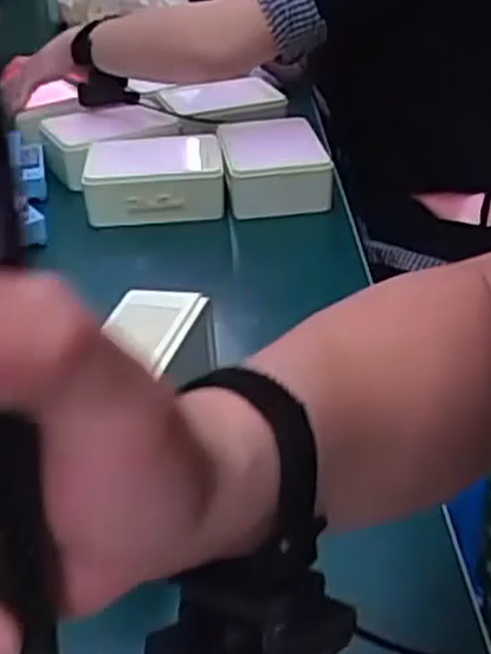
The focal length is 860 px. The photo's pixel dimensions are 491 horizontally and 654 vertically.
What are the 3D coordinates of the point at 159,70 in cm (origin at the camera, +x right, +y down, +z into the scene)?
(-9.1, -27.0, 88.6)

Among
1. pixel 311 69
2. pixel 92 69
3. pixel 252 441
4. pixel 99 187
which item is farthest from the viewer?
pixel 311 69

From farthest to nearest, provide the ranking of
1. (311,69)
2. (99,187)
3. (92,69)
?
1. (311,69)
2. (92,69)
3. (99,187)

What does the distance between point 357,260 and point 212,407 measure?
664 mm

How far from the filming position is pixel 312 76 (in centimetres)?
104.0

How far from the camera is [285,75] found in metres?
1.03

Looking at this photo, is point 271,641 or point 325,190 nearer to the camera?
point 271,641

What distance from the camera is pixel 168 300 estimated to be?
53.6cm

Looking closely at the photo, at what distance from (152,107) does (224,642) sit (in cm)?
78.1

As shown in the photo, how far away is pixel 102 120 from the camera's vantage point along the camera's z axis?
3.149ft

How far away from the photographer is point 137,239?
850 mm

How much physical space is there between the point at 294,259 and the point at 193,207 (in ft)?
0.37

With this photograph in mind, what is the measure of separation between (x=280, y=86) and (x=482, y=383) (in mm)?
763

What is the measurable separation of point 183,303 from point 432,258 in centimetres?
50.6

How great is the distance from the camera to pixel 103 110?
97.0 centimetres

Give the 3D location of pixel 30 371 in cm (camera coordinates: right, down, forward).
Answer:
(-3.6, 0.7, 14.5)

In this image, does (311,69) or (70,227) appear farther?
(311,69)

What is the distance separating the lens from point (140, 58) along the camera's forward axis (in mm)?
881

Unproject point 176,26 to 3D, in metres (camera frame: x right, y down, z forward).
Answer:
(-0.067, -0.295, 0.826)

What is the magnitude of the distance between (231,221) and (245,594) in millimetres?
617

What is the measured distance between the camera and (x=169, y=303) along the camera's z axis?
1.754 ft

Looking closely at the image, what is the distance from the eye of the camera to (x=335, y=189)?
85.8cm

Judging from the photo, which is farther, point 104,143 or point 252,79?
point 252,79
